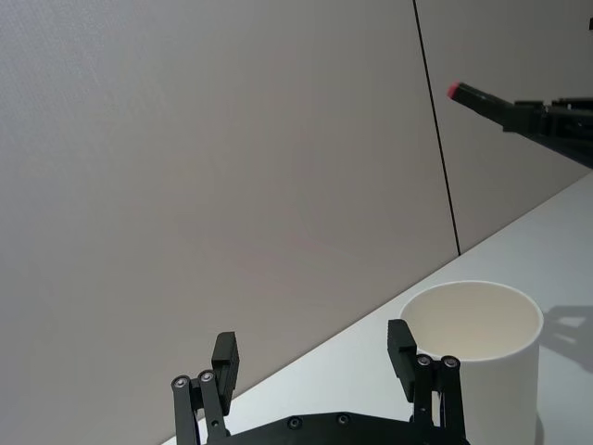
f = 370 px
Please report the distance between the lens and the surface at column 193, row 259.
The surface at column 193, row 259 sits about 14.0 in away.
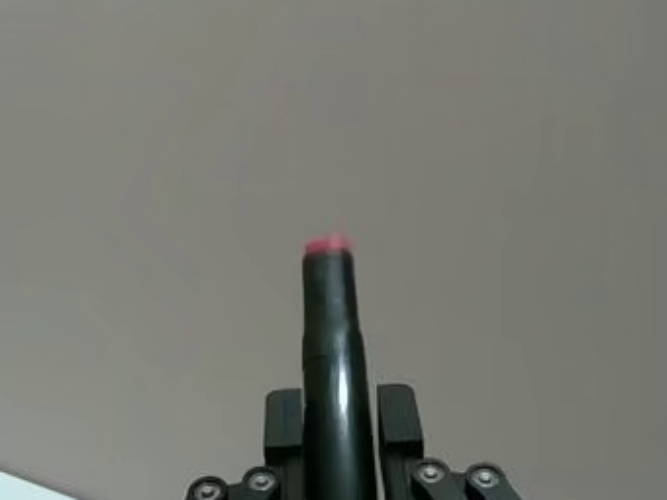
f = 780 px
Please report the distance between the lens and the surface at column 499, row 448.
The surface at column 499, row 448 sits about 13.3 in away.
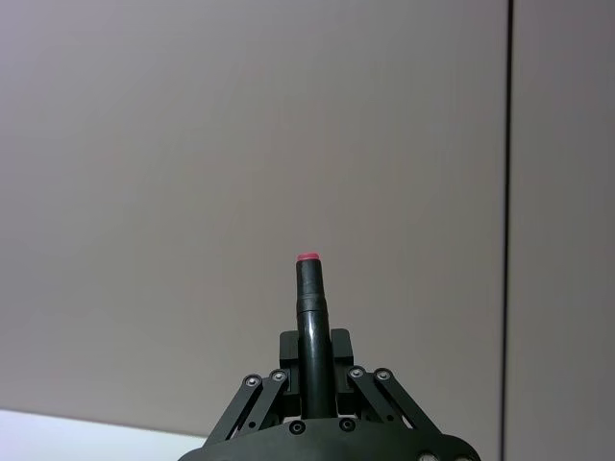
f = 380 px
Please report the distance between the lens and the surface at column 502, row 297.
The surface at column 502, row 297 sits about 12.3 in away.
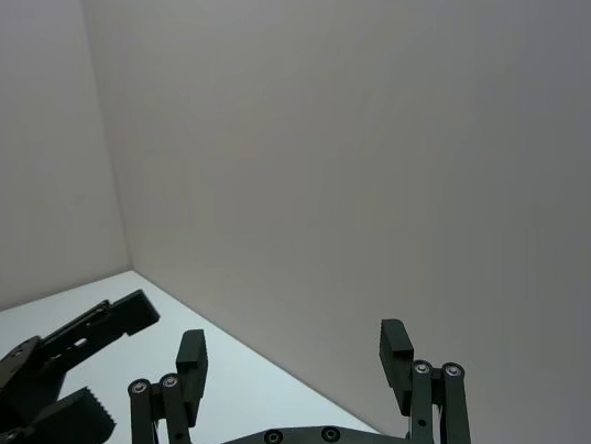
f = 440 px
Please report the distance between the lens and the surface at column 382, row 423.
The surface at column 382, row 423 sits about 17.3 in away.
